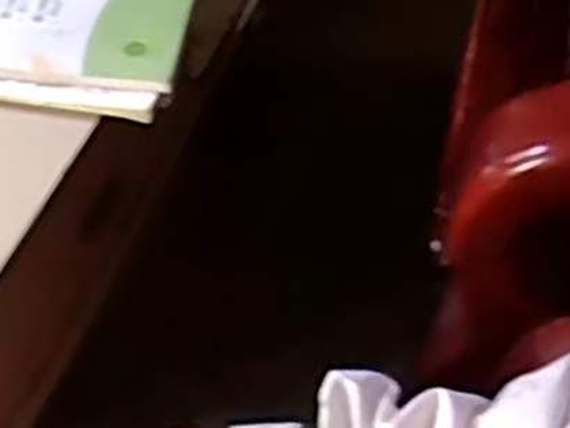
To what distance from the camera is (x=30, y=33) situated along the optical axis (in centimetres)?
79.5

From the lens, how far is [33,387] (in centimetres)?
106.3

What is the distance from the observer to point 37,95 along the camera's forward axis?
76.9 centimetres

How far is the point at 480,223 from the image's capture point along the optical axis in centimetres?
68.2

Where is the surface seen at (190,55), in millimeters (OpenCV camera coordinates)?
(-130, -219, 1310)

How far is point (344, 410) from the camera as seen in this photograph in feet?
1.39

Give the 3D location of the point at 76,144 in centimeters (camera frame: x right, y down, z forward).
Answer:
(-16.5, -5.5, 74.8)

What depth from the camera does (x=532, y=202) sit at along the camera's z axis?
0.65m

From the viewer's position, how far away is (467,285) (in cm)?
73.2

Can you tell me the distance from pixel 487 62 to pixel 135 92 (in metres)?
0.41

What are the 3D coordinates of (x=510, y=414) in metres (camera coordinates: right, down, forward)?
(0.087, 0.077, 0.386)

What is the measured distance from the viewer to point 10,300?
1023 mm

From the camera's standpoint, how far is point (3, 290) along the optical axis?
102.0 cm
